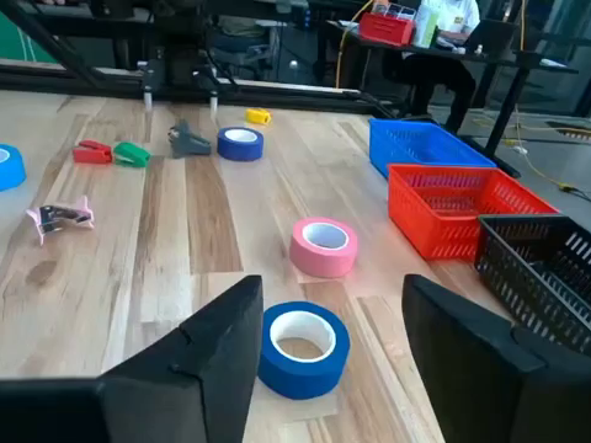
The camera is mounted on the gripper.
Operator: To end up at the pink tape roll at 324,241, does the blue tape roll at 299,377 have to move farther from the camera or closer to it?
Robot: farther
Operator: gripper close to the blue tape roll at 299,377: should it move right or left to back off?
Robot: right
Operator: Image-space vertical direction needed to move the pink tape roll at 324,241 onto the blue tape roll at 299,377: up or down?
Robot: down
